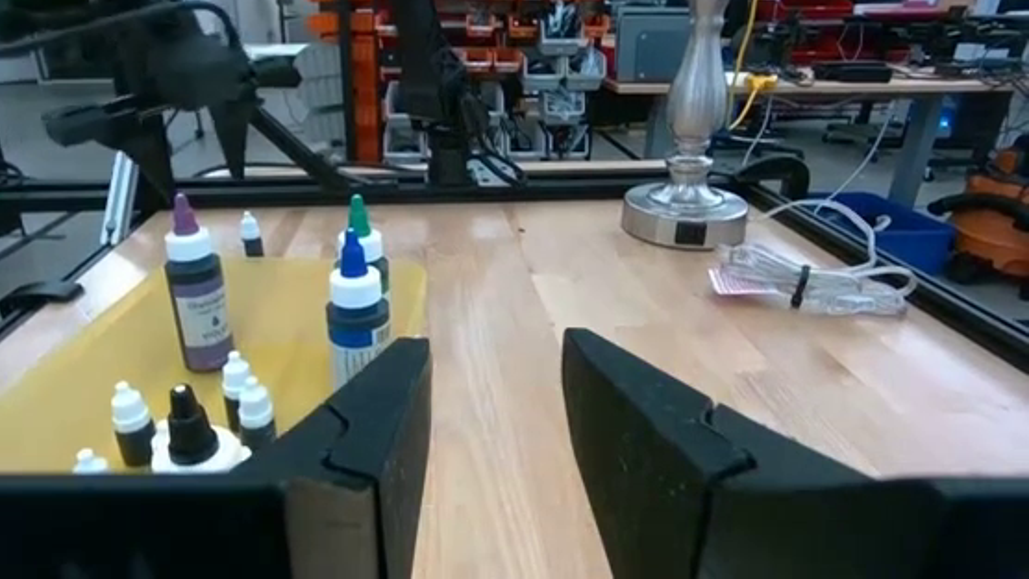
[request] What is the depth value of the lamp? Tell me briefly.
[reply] That's 23.3 in.
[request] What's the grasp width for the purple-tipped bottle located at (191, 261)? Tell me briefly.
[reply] That'd be about 1.3 in.
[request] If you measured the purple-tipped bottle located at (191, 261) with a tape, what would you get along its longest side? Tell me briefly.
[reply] Looks like 4.7 in.
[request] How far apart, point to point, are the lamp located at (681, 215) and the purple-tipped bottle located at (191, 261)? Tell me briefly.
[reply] About 17.8 in apart.
